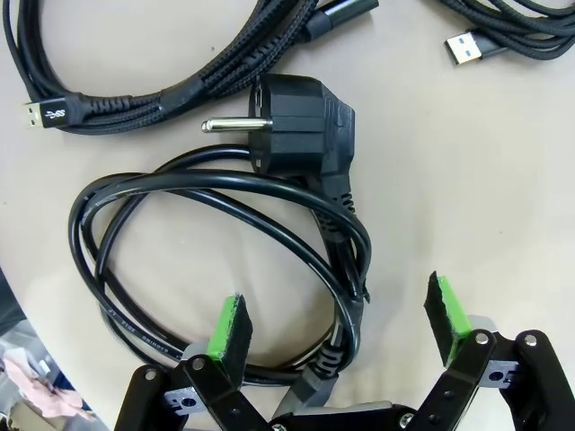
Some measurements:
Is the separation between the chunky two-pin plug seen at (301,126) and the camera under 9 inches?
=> yes
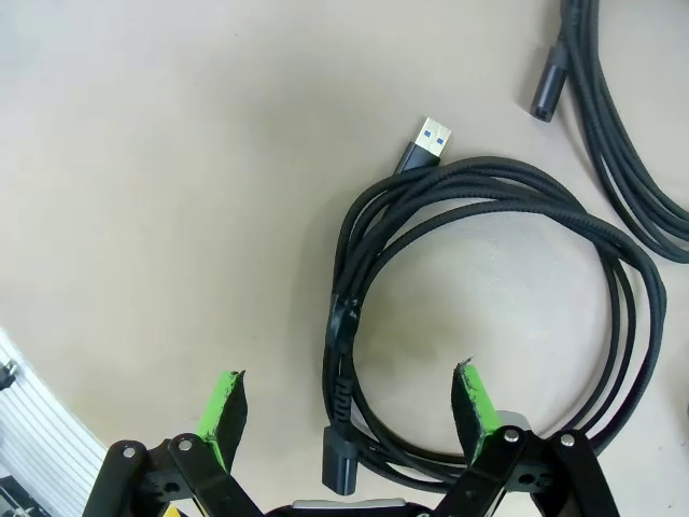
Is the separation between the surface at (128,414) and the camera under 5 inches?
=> no
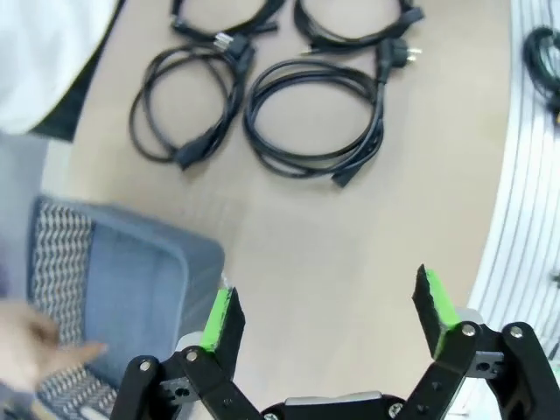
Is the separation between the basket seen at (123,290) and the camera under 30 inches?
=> yes
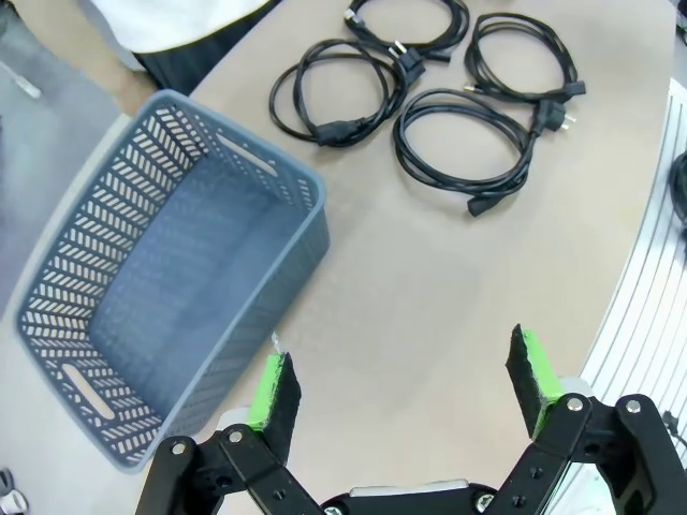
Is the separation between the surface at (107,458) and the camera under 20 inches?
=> yes
